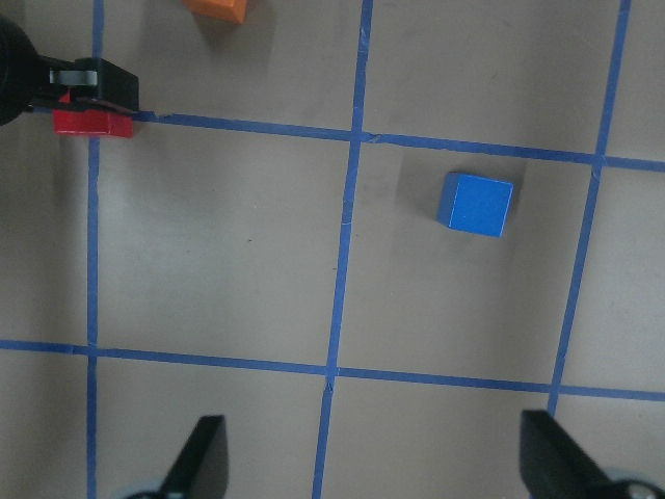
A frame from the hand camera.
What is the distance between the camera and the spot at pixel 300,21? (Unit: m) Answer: 0.441
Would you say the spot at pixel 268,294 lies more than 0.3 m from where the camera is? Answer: Yes.
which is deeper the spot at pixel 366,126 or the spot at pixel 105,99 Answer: spot at pixel 366,126
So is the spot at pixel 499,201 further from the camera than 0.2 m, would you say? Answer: Yes.
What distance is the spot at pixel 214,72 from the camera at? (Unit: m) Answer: 0.448
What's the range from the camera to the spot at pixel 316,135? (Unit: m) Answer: 0.460
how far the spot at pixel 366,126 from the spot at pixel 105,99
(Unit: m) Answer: 0.226
